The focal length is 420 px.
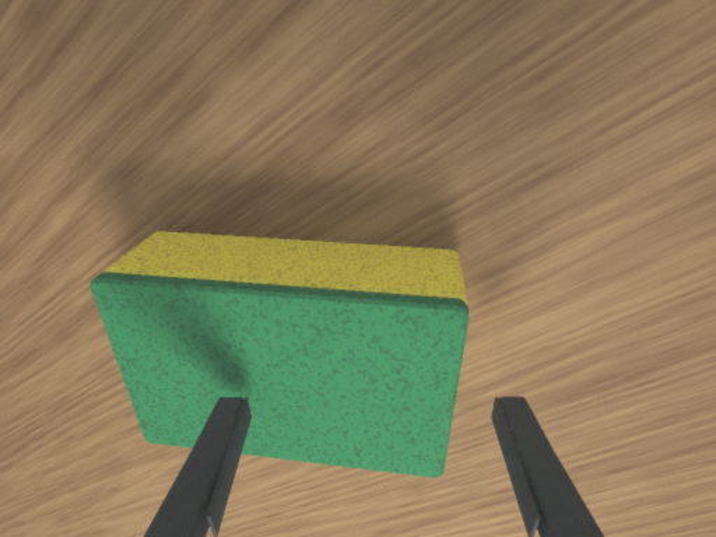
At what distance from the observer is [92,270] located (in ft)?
0.573

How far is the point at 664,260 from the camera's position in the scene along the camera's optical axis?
14.1 cm

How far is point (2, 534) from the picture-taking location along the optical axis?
0.994ft

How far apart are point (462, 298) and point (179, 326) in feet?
0.286

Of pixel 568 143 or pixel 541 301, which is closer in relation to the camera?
pixel 568 143

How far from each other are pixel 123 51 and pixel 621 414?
8.94 inches

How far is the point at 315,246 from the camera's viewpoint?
0.485 feet

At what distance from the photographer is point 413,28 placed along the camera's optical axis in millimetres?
118

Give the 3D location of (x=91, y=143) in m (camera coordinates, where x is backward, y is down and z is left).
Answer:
(-0.147, -0.044, 0.093)

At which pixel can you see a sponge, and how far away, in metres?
[292,344], 0.130 metres

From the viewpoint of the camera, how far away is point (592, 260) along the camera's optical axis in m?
0.144

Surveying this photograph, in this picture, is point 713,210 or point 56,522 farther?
point 56,522

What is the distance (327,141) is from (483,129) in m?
0.048

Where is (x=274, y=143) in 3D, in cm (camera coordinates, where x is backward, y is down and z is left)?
(-13.9, -4.1, 2.7)

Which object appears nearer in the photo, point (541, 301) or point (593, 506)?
point (541, 301)

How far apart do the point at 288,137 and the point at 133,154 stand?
2.24 inches

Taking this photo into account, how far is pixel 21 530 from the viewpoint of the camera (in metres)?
0.296

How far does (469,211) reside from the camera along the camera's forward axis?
0.141 meters
